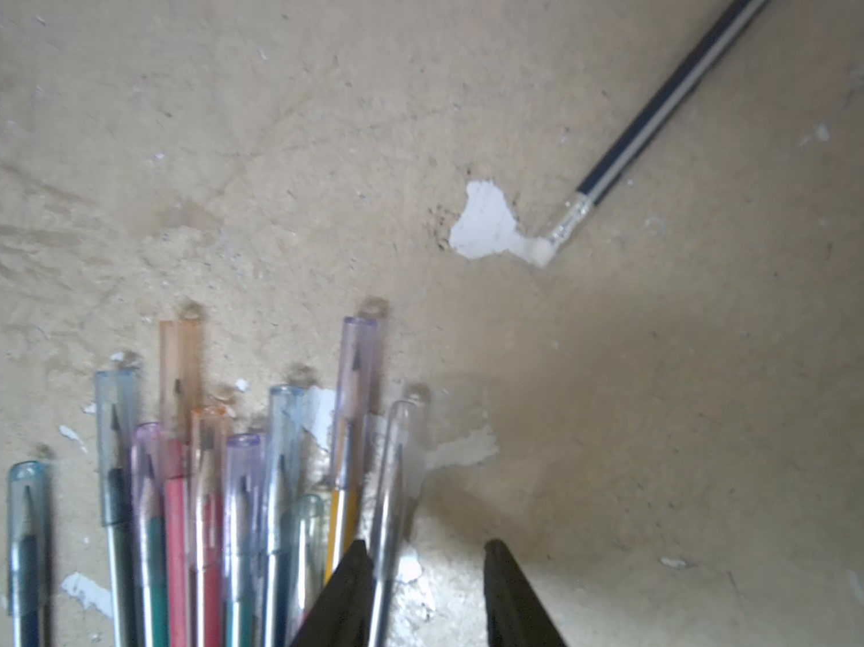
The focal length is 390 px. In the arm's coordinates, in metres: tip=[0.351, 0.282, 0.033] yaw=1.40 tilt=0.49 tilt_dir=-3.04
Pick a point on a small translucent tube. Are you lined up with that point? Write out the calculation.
Small translucent tube: pixel (359, 328)
Spot straight below the gripper: (437, 524)
Gap right in the image ≈ -0.022 m
Gap up in the image ≈ 0.054 m
Image right, in the arm's axes = (cos(yaw), sin(yaw)) = (cos(1.40), sin(1.40)) = (0.170, 0.985)
Image up, in the arm's axes = (-sin(yaw), cos(yaw)) = (-0.985, 0.170)
Move = gap right × image right + gap up × image up = -0.022 × (0.170, 0.985) + 0.054 × (-0.985, 0.170) = (-0.057, -0.012) m
New position = tip + move = (0.351, 0.282) + (-0.057, -0.012) = (0.294, 0.270) m
Length of the move = √((-0.057)² + (-0.012)²) = 0.058 m
Lined up (within 0.02 m)? 0.058 ≥ 0.02, so no
